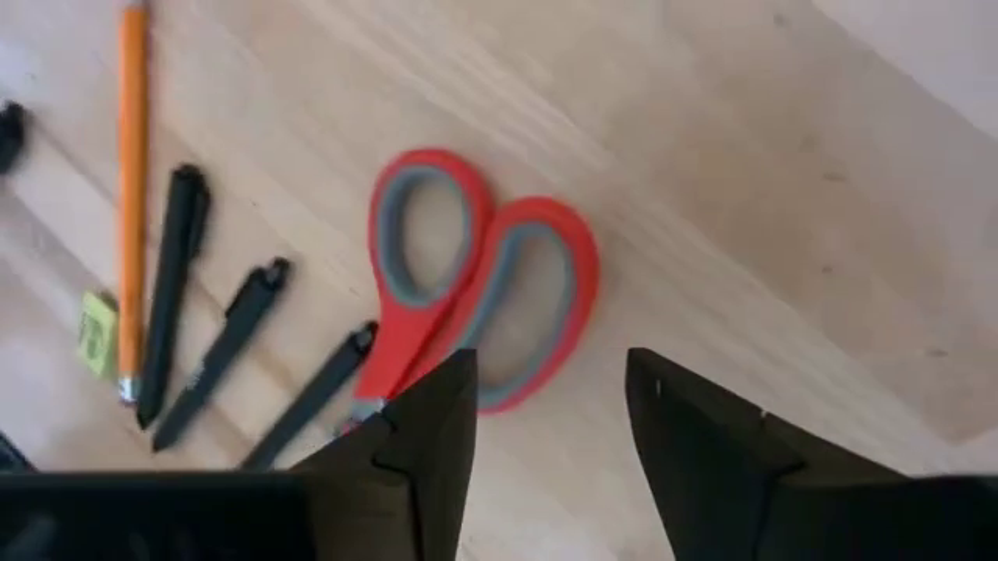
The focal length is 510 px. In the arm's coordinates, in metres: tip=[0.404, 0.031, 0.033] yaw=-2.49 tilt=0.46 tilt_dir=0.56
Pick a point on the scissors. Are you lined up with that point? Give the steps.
Scissors: at (434, 318)
Going straight down, the gripper lands at: (588, 320)
Gap right in the image ≈ -0.045 m
Gap up in the image ≈ -0.005 m
Image right, in the arm's axes = (cos(yaw), sin(yaw)) = (cos(-2.49), sin(-2.49)) = (-0.795, -0.606)
Image up, in the arm's axes = (-sin(yaw), cos(yaw)) = (0.606, -0.795)
Move = gap right · image right + gap up · image up = -0.045 · (-0.795, -0.606) + (-0.005) · (0.606, -0.795) = (0.033, 0.031) m
Goal = tip + move = (0.404, 0.031) + (0.033, 0.031) = (0.437, 0.062) m
Length of the move = √(0.033² + 0.031²) = 0.045 m
Lined up (within 0.02 m)? 0.045 ≥ 0.02, so no
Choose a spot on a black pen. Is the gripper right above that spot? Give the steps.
Black pen: at (261, 287)
Going straight down, the gripper lands at: (588, 320)
Gap right in the image ≈ -0.114 m
Gap up in the image ≈ -0.005 m, after correcting for the viewing angle (in raw pixels, the point is above the landing spot)
Image right, in the arm's axes = (cos(yaw), sin(yaw)) = (cos(-2.49), sin(-2.49)) = (-0.795, -0.606)
Image up, in the arm's axes = (-sin(yaw), cos(yaw)) = (0.606, -0.795)
Move = gap right · image right + gap up · image up = -0.114 · (-0.795, -0.606) + (-0.005) · (0.606, -0.795) = (0.088, 0.073) m
Goal = tip + move = (0.404, 0.031) + (0.088, 0.073) = (0.492, 0.104) m
Length of the move = √(0.088² + 0.073²) = 0.114 m
Lined up (within 0.02 m)? 0.114 ≥ 0.02, so no
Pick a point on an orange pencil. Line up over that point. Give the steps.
Orange pencil: at (133, 133)
Going straight down, the gripper lands at: (588, 320)
Gap right in the image ≈ -0.171 m
Gap up in the image ≈ 0.048 m
Image right, in the arm's axes = (cos(yaw), sin(yaw)) = (cos(-2.49), sin(-2.49)) = (-0.795, -0.606)
Image up, in the arm's axes = (-sin(yaw), cos(yaw)) = (0.606, -0.795)
Move = gap right · image right + gap up · image up = -0.171 · (-0.795, -0.606) + 0.048 · (0.606, -0.795) = (0.165, 0.065) m
Goal = tip + move = (0.404, 0.031) + (0.165, 0.065) = (0.569, 0.096) m
Length of the move = √(0.165² + 0.065²) = 0.177 m
Lined up before the move (within 0.02 m)? 0.177 ≥ 0.02, so no
